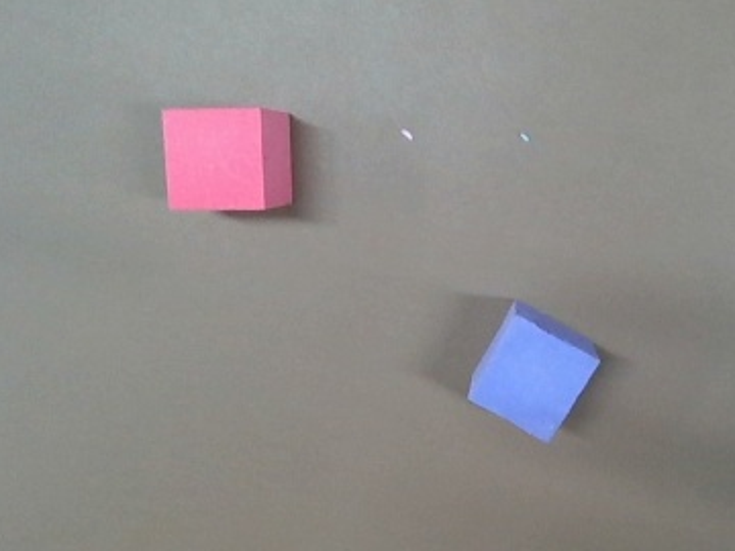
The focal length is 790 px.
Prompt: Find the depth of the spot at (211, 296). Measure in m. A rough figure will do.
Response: 0.57

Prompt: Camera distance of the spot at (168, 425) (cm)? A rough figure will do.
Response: 59

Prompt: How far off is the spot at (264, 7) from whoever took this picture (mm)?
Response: 532

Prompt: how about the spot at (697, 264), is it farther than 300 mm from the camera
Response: Yes.

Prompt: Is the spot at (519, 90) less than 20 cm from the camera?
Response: No.

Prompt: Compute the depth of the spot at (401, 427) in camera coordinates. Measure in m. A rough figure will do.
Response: 0.55

